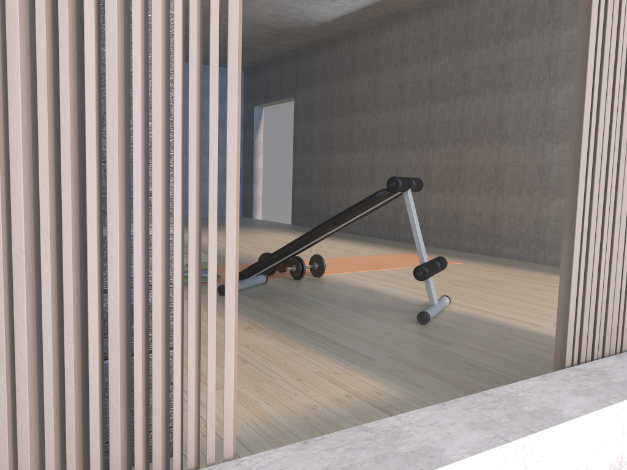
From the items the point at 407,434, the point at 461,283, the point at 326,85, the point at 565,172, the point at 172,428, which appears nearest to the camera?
the point at 407,434

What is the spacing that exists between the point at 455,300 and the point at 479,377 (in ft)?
4.54

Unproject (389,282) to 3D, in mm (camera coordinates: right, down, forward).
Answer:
(546, 343, 3922)

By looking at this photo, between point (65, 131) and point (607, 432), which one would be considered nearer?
point (65, 131)

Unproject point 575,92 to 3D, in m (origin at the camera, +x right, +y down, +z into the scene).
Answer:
(0.67, -0.36, 1.38)

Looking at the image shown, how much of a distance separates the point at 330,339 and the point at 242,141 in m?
8.36

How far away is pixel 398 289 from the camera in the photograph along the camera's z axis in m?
3.66

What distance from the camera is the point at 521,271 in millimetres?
4605

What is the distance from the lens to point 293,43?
321 inches

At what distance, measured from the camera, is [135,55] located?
0.75 m

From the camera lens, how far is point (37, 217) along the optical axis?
733 mm

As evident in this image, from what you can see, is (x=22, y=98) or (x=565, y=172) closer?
(x=22, y=98)

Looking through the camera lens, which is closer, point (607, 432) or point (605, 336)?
point (607, 432)

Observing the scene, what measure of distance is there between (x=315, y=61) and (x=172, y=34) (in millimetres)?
7240

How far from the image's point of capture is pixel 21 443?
0.72 metres

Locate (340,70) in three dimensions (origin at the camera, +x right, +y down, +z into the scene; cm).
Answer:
(38, -232, 766)

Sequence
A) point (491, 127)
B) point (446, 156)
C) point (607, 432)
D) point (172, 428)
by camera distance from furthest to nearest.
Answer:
point (446, 156), point (491, 127), point (172, 428), point (607, 432)

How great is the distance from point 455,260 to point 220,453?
4.10 m

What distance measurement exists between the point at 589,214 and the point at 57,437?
1.30 metres

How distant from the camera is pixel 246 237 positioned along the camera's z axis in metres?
6.70

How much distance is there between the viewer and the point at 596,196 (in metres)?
1.39

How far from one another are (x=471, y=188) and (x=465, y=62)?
1334 millimetres

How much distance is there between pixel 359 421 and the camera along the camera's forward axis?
1617 millimetres
